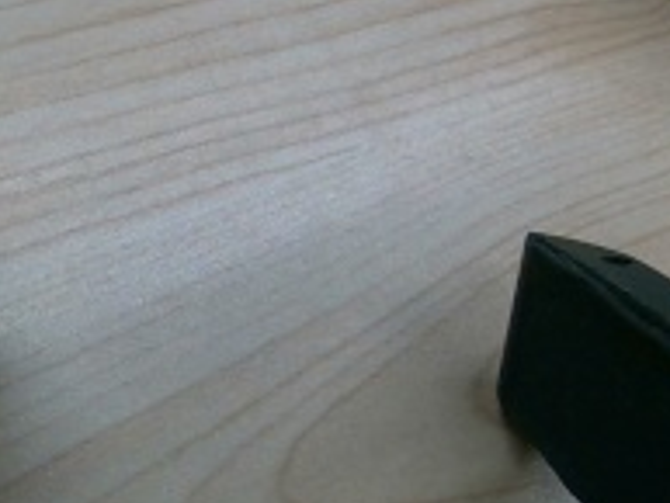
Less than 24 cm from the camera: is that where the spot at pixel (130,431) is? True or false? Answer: True.
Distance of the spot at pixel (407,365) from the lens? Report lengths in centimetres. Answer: About 10.8 cm.
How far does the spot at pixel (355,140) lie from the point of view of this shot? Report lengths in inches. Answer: About 4.9 in.
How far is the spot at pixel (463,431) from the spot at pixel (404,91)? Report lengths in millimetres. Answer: About 58 mm.
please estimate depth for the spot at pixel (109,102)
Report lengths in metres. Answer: About 0.120 m.
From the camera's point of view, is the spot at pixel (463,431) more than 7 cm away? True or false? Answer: True.
